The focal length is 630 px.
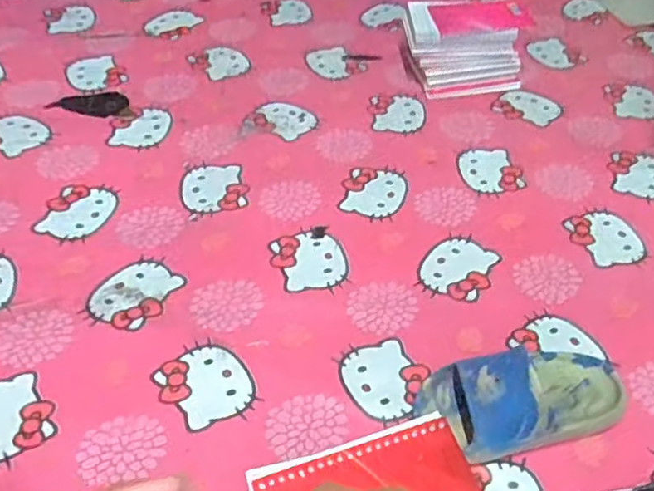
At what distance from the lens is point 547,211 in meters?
0.688

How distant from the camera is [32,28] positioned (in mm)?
969

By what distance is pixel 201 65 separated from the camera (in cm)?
89.8

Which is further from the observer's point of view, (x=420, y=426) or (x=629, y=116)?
(x=629, y=116)

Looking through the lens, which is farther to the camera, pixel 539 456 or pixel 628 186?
pixel 628 186

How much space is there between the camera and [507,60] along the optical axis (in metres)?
0.839

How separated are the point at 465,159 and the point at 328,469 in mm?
472

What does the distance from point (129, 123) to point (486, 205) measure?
0.448 meters

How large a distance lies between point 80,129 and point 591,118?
2.104 feet

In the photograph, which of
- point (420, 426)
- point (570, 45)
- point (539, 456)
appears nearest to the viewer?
point (420, 426)

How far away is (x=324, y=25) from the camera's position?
3.201 ft

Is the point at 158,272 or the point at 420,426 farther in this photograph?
the point at 158,272

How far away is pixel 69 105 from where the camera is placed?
84.4 cm

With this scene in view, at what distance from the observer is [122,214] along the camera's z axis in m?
0.700

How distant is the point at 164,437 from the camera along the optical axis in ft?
1.703

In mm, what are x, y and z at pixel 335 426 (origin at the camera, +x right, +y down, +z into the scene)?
(7, 151, 518)

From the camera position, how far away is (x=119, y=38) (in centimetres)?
95.4

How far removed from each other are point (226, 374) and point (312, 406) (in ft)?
0.272

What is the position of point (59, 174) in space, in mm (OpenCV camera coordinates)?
(-300, -78, 744)

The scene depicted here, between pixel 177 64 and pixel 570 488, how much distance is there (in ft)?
2.387

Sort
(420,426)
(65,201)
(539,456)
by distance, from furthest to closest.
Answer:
(65,201), (539,456), (420,426)

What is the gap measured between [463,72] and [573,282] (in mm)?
350

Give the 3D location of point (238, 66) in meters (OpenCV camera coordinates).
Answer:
(-0.119, -0.243, 0.894)
